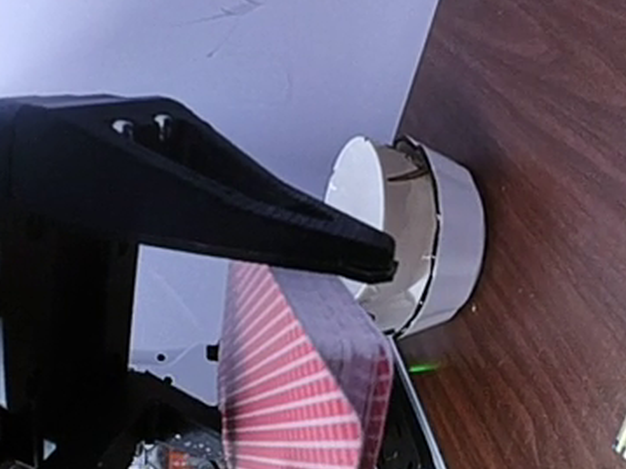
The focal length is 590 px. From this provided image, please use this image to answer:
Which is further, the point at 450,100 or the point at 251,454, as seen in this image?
the point at 450,100

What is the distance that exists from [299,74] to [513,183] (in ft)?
0.86

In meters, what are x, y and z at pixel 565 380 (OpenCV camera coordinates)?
(0.133, 0.079, 0.288)

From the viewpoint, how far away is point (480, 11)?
0.40 meters

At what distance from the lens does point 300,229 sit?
11.6 centimetres

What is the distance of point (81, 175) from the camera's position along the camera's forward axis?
0.11 m

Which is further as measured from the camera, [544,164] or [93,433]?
[544,164]

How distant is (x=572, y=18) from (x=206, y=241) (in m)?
0.28

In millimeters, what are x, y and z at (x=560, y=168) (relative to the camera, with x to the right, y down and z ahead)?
(138, -36, 309)

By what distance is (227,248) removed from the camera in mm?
114

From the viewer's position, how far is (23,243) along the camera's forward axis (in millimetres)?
115

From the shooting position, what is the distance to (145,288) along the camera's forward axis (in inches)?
25.63

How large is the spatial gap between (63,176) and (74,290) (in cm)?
5.3

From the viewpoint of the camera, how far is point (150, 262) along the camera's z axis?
0.63 m

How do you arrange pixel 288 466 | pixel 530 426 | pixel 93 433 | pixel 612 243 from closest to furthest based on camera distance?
pixel 288 466 → pixel 93 433 → pixel 612 243 → pixel 530 426

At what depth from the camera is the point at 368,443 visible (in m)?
0.07

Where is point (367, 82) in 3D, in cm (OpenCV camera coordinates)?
(5.1, -14.4, 55.0)

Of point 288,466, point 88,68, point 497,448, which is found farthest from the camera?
point 88,68

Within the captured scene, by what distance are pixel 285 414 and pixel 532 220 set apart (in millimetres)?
267

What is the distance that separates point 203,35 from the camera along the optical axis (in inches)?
20.00

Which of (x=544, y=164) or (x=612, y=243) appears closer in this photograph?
(x=612, y=243)

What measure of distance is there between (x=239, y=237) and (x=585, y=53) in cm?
25.8

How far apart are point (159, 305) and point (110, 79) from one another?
0.27 m
